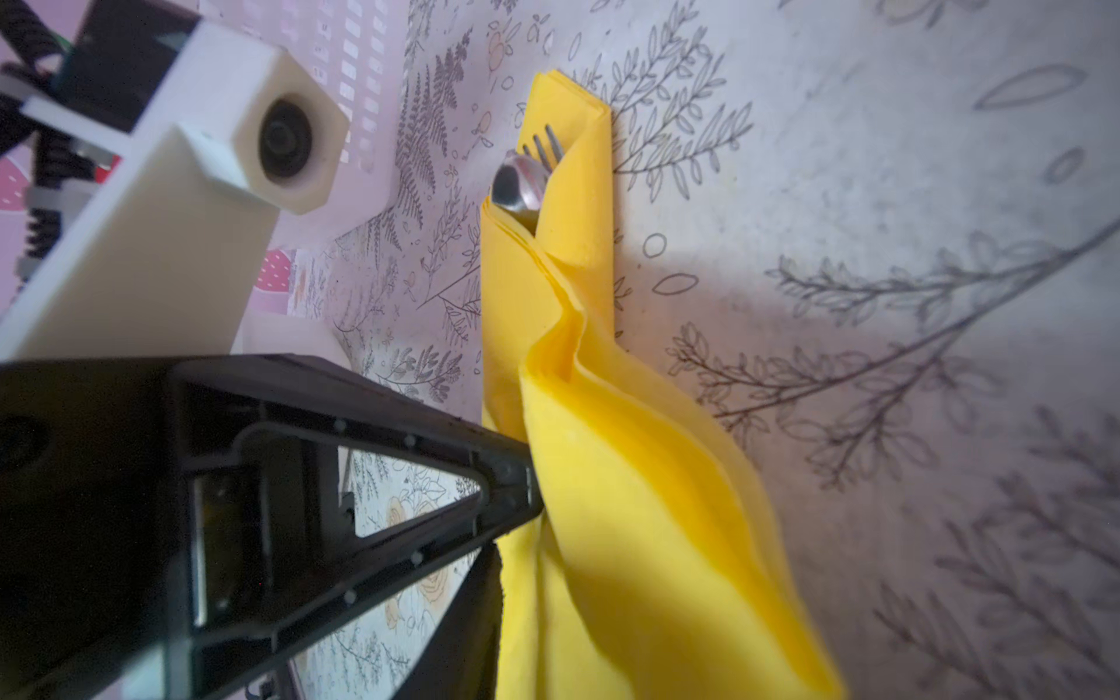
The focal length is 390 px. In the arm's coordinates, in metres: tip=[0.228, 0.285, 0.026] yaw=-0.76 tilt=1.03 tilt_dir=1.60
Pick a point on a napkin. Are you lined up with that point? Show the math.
Napkin: at (655, 606)
Going straight down, the gripper lands at: (552, 564)
Gap right in the picture: about 0.035 m
Gap up in the picture: about 0.004 m
Picture right, in the arm's axes = (cos(yaw), sin(yaw)) = (cos(-0.76), sin(-0.76)) = (0.725, -0.689)
Picture up, in the arm's axes = (-sin(yaw), cos(yaw)) = (0.689, 0.725)
Move = gap right * picture right + gap up * picture up = 0.035 * (0.725, -0.689) + 0.004 * (0.689, 0.725) = (0.028, -0.021) m
Goal = tip + move = (0.228, 0.285) + (0.028, -0.021) = (0.256, 0.264) m
Length of the move = sqrt(0.028^2 + (-0.021)^2) = 0.035 m
Lined up (within 0.02 m)? 0.035 >= 0.02, so no
